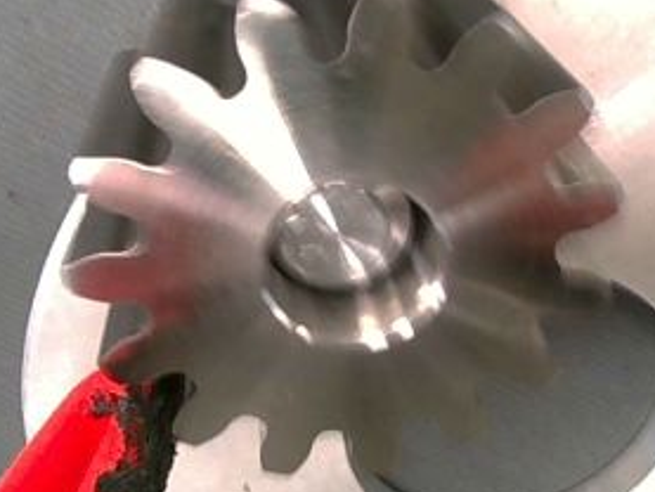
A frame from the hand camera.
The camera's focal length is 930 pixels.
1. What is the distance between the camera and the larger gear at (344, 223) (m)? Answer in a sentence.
I'd say 0.092 m.
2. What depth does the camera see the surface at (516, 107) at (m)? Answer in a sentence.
Its depth is about 0.085 m.
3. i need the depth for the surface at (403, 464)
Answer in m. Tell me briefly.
Somewhere near 0.147 m.
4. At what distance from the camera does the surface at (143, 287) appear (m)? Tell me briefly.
Depth: 0.087 m.
